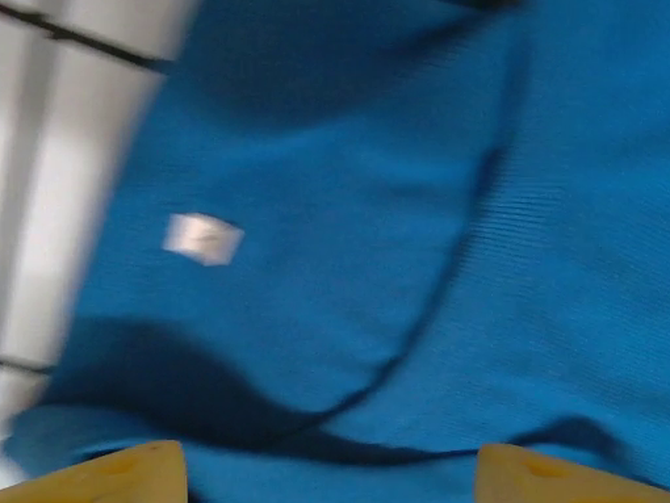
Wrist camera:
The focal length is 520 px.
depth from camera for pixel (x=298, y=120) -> Approx. 143 millimeters.
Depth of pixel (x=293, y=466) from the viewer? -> Approx. 172 millimeters.
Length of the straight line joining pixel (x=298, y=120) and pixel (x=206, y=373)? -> Approx. 83 millimeters.
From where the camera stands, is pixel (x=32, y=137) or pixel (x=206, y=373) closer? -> Pixel (x=32, y=137).
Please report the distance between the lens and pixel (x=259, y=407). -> Approx. 168 millimeters.
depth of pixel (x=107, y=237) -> Approx. 148 millimeters.
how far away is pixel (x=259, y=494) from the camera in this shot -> Approx. 171 millimeters.
